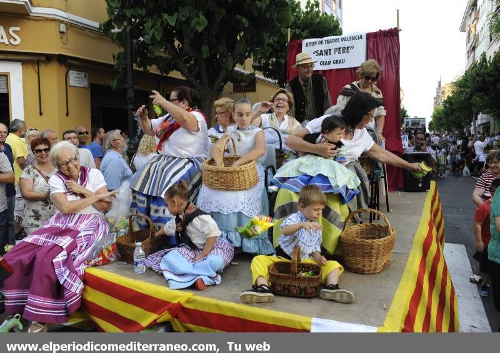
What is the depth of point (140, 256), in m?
3.451
